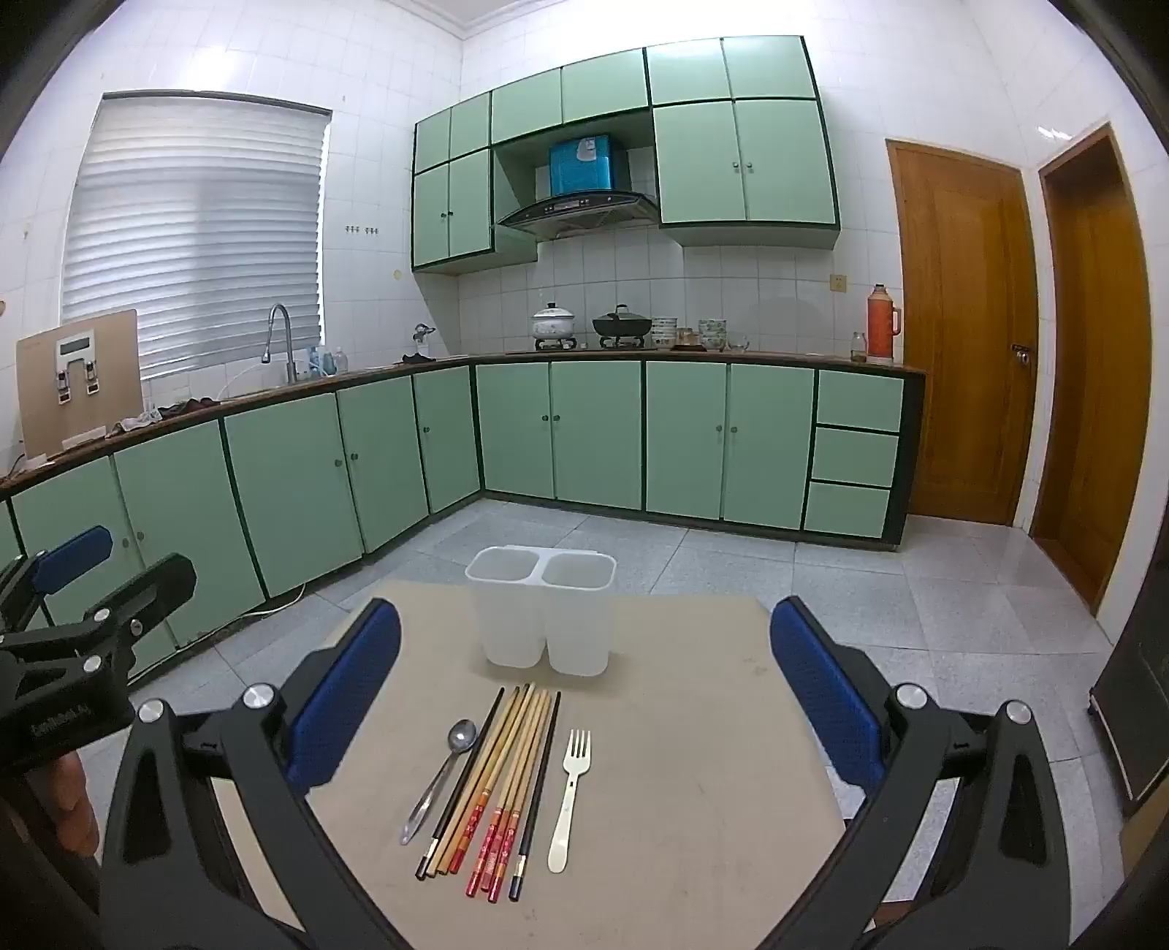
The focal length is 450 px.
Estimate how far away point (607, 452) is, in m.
2.069
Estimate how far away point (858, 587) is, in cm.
141.1
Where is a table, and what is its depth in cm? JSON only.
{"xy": [692, 766], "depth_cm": 33.3}
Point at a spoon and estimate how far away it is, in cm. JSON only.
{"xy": [441, 776], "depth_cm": 32.0}
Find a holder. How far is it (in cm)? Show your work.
Pixel: (544, 617)
Endpoints: (475, 604), (610, 616)
Apparent size = √((610 - 475)² + (616 - 604)²) = 136 px
Physical size ≈ 14.1 cm
Distance = focal length · physical size / apparent size = 450 · 14.1 / 136 = 46.7 cm
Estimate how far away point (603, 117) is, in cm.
164.0
